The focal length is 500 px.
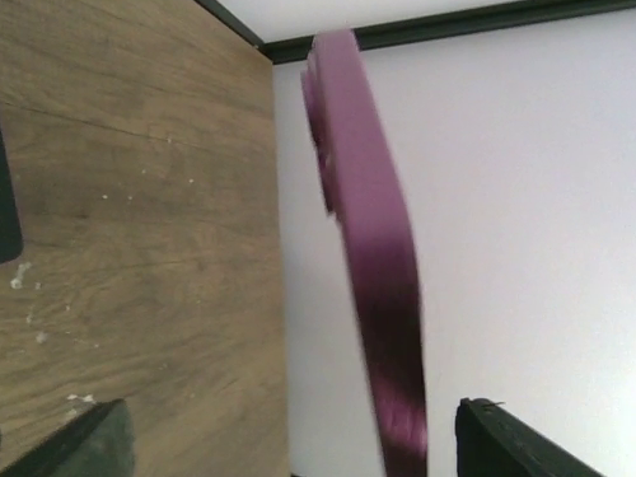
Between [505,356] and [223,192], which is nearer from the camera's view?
[223,192]

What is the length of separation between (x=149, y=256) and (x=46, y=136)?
0.149 m

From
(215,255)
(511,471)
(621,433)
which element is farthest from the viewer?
(621,433)

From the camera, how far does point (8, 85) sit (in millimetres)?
318

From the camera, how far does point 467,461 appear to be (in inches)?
3.53

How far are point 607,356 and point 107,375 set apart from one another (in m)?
0.672

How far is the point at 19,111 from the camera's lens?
12.82 inches

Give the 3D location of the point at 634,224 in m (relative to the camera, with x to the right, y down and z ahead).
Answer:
(0.438, -0.019, 0.711)

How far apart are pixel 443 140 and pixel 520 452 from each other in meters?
0.747

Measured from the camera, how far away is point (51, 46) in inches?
14.00

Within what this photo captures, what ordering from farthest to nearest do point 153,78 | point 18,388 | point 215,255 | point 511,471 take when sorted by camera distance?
1. point 215,255
2. point 153,78
3. point 18,388
4. point 511,471

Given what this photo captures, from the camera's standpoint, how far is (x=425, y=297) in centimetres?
79.2

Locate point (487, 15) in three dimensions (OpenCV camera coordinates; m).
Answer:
(0.246, -0.323, 0.739)

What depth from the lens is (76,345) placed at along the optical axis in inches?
14.47

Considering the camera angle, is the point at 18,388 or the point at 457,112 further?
the point at 457,112

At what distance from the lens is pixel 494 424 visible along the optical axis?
0.261 feet

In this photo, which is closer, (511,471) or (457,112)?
(511,471)

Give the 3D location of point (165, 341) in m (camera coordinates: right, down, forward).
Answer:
(-0.150, 0.101, 0.480)

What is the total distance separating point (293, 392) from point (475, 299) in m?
0.340

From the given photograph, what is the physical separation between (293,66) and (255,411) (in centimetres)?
55.2

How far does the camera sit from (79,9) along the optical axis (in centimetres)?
38.5

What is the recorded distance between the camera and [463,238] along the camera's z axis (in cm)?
77.4

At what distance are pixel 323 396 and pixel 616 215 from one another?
0.521 meters
